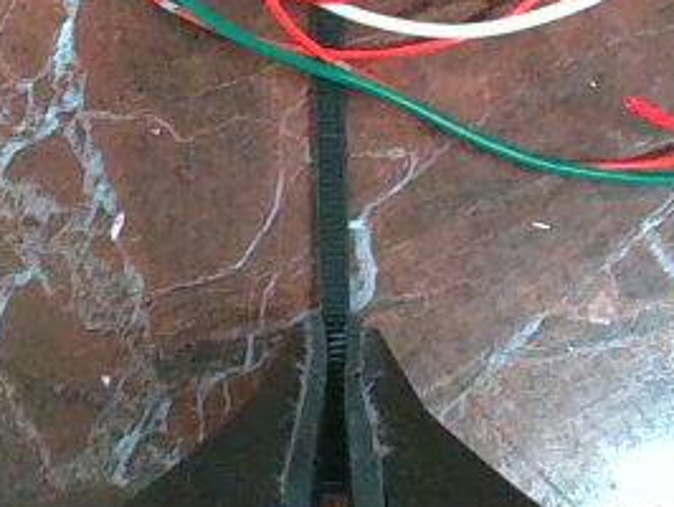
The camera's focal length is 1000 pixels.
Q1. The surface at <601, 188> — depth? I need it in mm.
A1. 154

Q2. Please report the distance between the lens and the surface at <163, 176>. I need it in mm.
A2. 152

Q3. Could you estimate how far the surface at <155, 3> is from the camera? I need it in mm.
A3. 154

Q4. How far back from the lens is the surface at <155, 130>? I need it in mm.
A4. 153

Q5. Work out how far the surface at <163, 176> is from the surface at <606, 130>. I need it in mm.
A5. 69

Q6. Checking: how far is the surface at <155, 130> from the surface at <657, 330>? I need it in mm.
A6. 83

